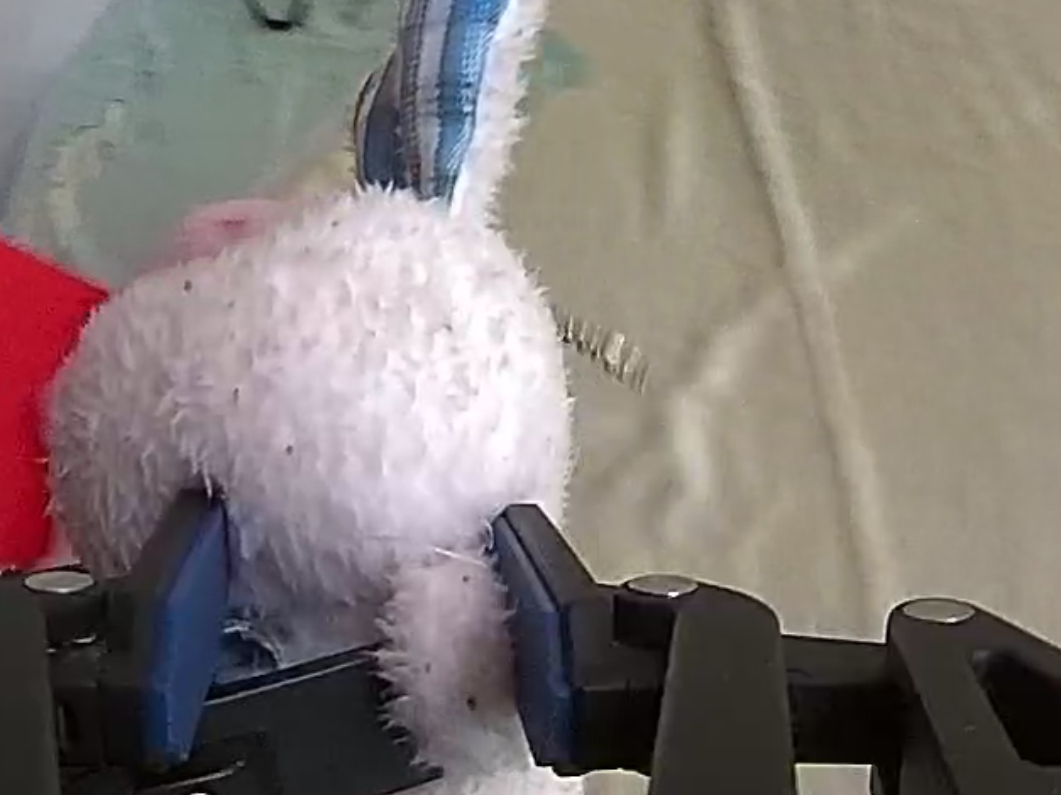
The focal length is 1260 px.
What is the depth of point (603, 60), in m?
0.349
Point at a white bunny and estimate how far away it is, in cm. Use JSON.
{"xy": [349, 372], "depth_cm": 14.0}
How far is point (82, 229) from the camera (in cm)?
66.8
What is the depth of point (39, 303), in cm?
37.4
